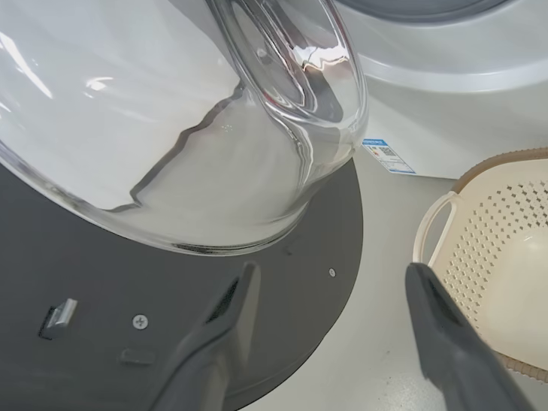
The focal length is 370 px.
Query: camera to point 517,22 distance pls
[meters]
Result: 0.296
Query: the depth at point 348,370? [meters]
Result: 0.550
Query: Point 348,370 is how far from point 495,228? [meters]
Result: 0.302
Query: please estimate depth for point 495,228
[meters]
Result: 0.460
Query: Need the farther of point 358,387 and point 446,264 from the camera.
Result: point 358,387
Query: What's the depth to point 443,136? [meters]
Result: 0.483
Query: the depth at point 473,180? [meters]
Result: 0.427
